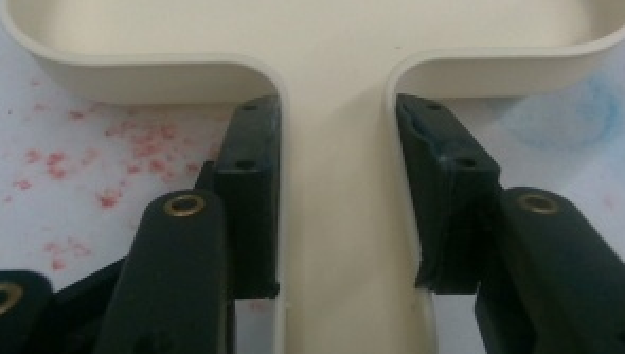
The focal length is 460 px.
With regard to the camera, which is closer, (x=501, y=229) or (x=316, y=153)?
(x=501, y=229)

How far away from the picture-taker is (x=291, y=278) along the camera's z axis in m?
0.097

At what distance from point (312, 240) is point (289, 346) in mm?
22

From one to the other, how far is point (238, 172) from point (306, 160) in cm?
3.8

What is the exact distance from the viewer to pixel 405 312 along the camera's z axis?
0.310 feet

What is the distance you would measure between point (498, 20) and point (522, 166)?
0.148 ft

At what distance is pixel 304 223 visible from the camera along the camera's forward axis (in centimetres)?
10.2

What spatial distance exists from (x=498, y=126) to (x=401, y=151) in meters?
0.070

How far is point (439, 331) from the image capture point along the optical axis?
121 mm

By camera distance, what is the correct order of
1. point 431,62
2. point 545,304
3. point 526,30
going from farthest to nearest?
point 526,30 > point 431,62 > point 545,304

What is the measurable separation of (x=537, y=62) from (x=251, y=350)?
0.091 metres

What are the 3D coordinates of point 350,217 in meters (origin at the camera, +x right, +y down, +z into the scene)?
(0.008, 0.009, 0.102)

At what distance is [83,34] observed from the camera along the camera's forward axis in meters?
0.129

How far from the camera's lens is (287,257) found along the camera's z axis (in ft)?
0.316

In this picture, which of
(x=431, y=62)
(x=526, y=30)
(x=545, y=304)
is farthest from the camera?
(x=526, y=30)

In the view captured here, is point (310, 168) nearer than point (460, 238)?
No

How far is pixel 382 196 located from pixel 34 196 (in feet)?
0.335

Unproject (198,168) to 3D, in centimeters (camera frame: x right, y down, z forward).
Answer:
(-3.4, -0.3, 13.9)

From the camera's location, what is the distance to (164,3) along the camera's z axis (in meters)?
0.134

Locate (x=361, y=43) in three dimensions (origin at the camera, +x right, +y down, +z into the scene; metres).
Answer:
(0.013, -0.037, 0.126)

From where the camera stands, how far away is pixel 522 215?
65 millimetres

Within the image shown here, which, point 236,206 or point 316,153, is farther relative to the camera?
point 316,153

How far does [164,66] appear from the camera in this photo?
100 millimetres
